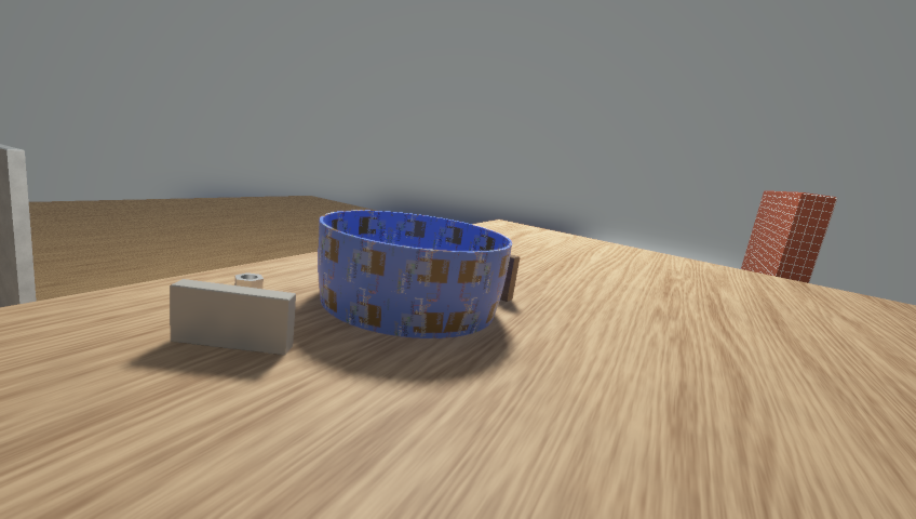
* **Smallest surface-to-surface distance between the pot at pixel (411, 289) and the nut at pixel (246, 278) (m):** 0.057 m
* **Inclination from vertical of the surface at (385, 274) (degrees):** 2°
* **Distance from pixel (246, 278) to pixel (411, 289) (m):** 0.203 m
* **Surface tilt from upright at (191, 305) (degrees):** 0°
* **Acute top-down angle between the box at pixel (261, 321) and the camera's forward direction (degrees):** 87°
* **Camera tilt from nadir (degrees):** 77°
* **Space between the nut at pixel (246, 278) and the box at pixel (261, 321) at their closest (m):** 0.108 m
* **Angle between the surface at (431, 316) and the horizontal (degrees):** 83°
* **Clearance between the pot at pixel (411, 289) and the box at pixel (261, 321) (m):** 0.063 m
